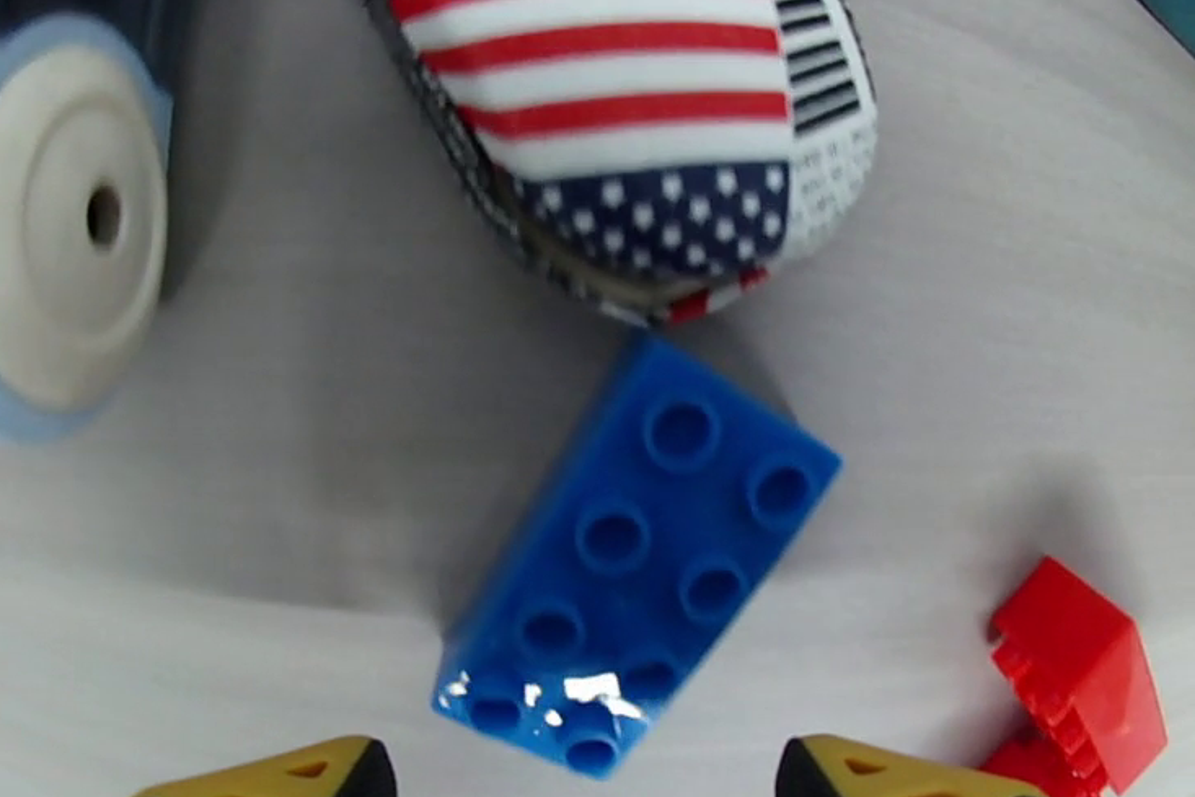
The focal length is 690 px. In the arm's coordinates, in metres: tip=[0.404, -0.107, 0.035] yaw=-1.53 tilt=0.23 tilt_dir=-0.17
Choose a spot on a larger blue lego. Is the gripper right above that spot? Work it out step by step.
Larger blue lego: pixel (685, 484)
Going straight down, the gripper lands at: (574, 778)
Offset right in the image ≈ 0.013 m
Offset up in the image ≈ 0.046 m
Image right, in the arm's axes = (cos(yaw), sin(yaw)) = (cos(-1.53), sin(-1.53)) = (0.041, -0.999)
Image up, in the arm's axes = (-sin(yaw), cos(yaw)) = (0.999, 0.041)
Move = offset right × image right + offset up × image up = 0.013 × (0.041, -0.999) + 0.046 × (0.999, 0.041) = (0.046, -0.011) m
Goal = tip + move = (0.404, -0.107) + (0.046, -0.011) = (0.450, -0.118) m
Distance to move = √(0.046² + (-0.011)²) = 0.047 m
Lined up (within 0.02 m)? 0.047 ≥ 0.02, so no
